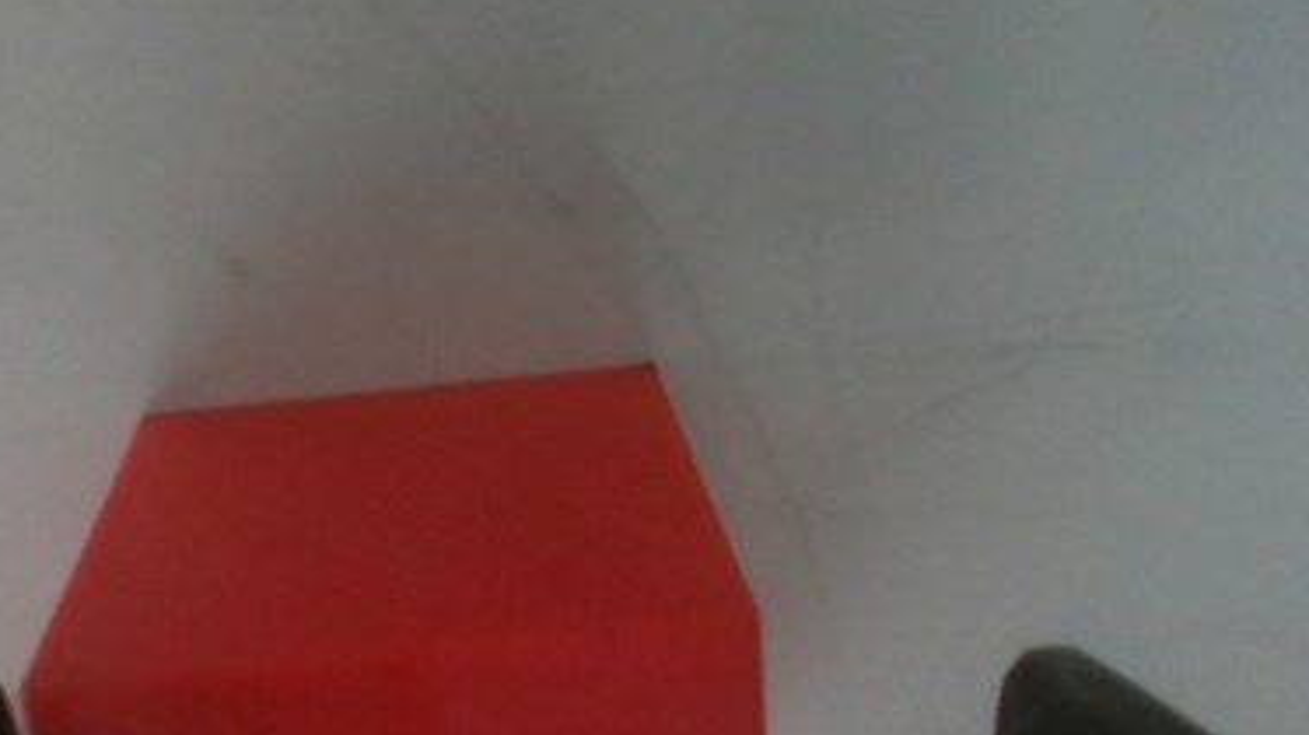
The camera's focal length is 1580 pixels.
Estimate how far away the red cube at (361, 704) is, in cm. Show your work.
Real size ≈ 4.9 cm
Edge pixels: (30, 719), (760, 688)
Size in pixels = sqrt((760 - 30)^2 + (719 - 688)^2) = 731 px
Distance from the camera = focal length * real size / size in pixels = 1580 * 4.9 / 731 = 10.6 cm
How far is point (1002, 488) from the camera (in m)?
0.159
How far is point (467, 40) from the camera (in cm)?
14.3
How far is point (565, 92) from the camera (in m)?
0.145
